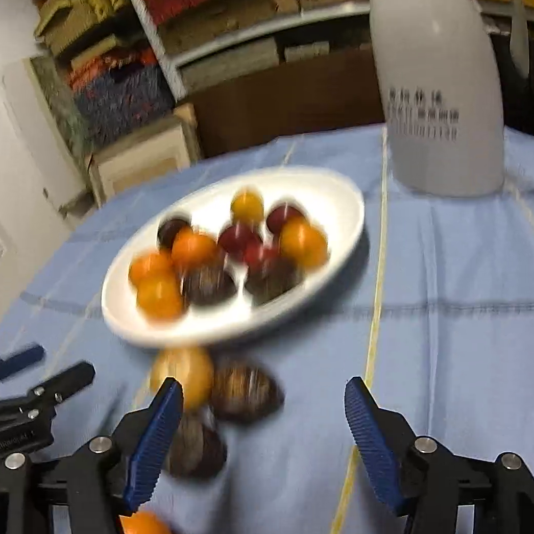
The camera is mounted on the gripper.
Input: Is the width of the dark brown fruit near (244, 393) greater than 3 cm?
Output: Yes
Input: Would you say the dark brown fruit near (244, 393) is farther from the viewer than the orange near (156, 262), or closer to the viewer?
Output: Closer
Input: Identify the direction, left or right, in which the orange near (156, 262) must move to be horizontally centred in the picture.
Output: Right
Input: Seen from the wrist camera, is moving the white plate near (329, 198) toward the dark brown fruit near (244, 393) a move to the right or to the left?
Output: Left
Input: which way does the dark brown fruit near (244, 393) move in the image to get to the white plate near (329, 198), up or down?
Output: Up
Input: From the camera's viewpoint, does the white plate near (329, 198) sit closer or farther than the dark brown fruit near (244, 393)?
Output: Farther
